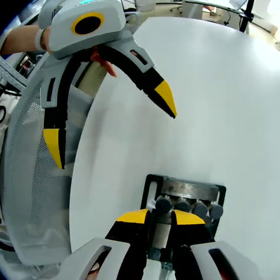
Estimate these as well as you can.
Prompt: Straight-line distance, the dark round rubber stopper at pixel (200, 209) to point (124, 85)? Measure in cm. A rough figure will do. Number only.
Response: 27

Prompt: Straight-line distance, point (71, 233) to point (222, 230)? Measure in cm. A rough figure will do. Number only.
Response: 32

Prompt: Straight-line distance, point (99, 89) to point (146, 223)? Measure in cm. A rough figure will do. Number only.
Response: 29

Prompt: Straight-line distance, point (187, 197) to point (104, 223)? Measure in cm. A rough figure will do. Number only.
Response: 16

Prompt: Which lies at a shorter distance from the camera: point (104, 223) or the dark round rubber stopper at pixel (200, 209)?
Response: dark round rubber stopper at pixel (200, 209)

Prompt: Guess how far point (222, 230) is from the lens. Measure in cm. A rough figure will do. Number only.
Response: 14

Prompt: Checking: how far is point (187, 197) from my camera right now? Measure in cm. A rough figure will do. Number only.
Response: 14

